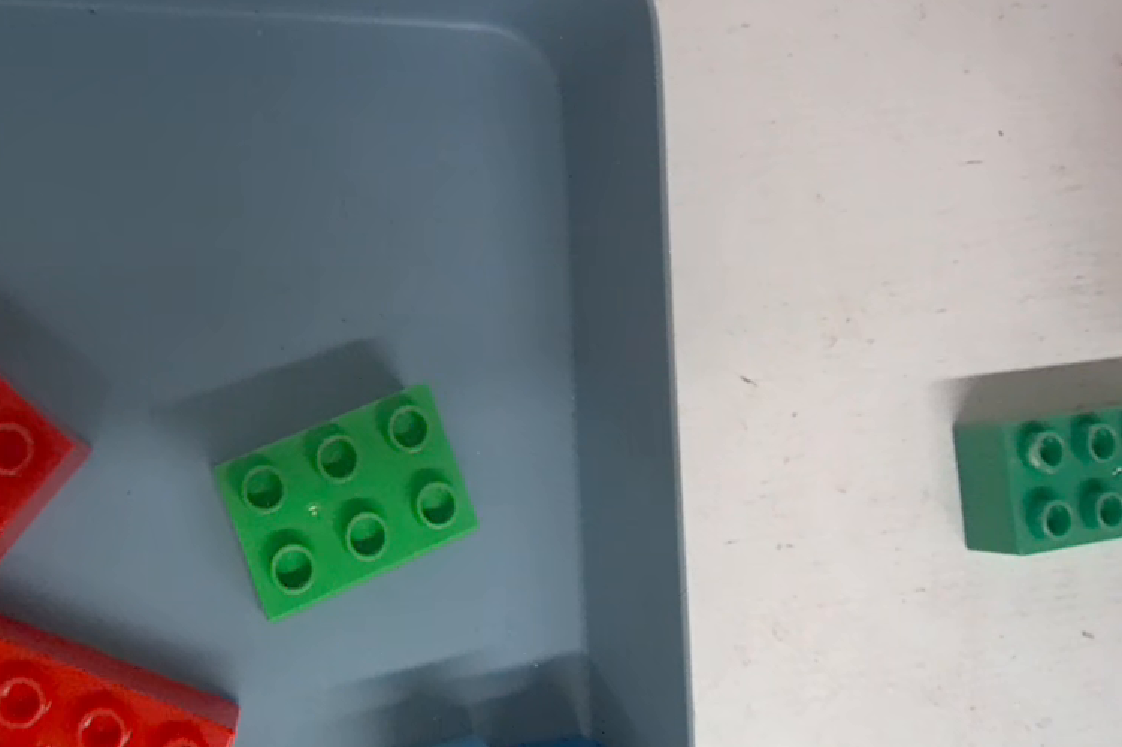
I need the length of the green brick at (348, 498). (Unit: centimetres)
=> 5 centimetres
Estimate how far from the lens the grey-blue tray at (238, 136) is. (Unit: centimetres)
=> 23 centimetres
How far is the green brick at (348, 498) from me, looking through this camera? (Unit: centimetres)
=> 21 centimetres
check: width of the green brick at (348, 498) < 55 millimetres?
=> Yep
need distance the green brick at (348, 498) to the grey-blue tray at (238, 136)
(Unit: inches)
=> 3 inches
